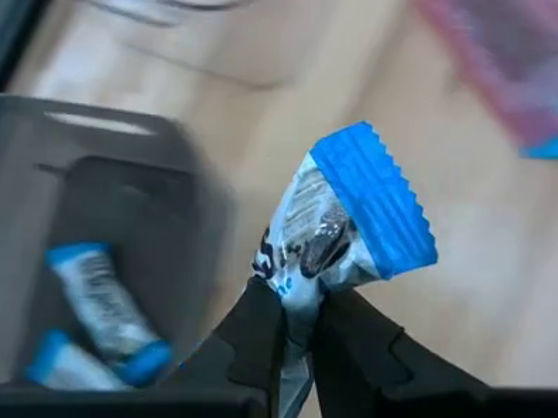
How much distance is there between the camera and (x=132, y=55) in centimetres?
30.3

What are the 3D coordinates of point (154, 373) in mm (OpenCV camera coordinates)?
(-72, 95, 259)

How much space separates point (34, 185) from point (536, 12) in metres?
0.32

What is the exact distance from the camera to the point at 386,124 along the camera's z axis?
10.47 inches

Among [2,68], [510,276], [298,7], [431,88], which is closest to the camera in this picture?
[510,276]

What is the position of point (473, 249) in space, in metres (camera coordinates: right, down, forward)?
(0.103, 0.021, 0.248)

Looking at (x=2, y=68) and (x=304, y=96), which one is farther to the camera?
(x=2, y=68)

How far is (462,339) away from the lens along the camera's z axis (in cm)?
24.2

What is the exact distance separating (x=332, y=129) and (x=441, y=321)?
12.2 cm

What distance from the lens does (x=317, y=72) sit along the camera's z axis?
278 millimetres

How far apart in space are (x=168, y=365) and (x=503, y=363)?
7.09 inches

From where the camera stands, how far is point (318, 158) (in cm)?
9.1

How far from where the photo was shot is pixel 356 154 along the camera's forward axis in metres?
0.09

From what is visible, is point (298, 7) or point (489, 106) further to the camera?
point (298, 7)

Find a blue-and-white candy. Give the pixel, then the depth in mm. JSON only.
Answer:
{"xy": [345, 225], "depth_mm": 85}

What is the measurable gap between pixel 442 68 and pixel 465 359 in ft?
0.52

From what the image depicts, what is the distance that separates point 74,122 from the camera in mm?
253

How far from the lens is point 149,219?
283mm
